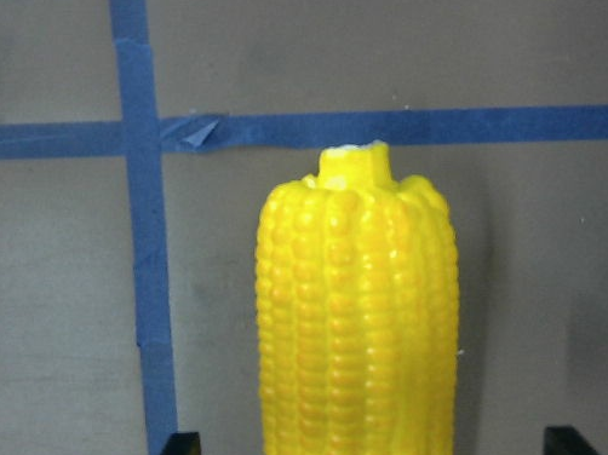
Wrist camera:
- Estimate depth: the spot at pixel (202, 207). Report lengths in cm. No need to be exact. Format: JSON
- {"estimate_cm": 17}
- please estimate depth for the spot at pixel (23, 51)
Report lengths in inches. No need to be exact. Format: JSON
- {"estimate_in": 6}
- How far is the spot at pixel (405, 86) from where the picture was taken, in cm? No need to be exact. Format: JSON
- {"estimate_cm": 16}
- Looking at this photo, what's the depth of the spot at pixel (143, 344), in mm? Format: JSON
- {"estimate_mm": 174}
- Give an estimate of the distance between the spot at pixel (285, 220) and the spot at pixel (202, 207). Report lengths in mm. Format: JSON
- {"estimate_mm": 43}
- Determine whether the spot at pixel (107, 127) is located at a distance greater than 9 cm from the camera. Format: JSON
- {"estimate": true}
